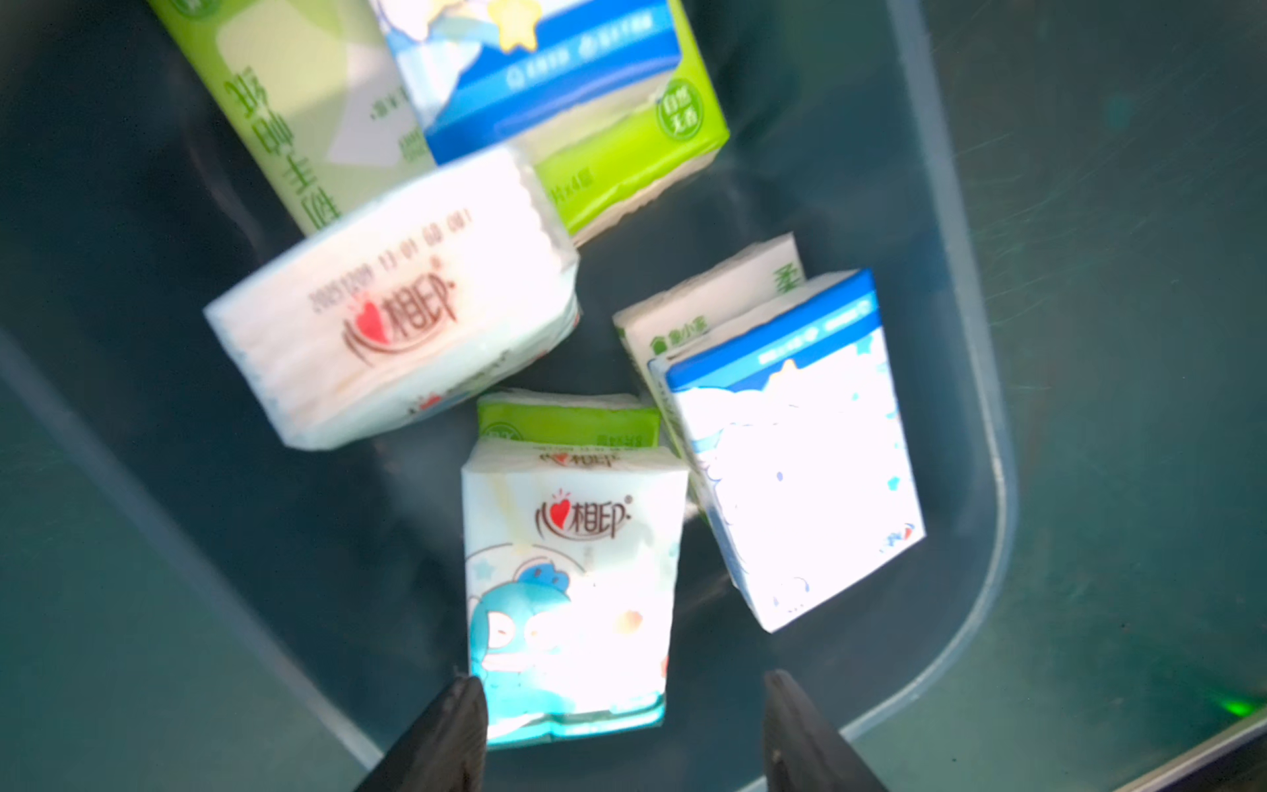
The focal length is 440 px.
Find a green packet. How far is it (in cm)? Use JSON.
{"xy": [614, 422], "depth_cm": 12.8}
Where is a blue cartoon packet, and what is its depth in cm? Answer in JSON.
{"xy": [569, 513], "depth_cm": 10.8}
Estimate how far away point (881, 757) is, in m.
0.220
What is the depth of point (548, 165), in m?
0.107
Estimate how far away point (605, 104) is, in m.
0.092
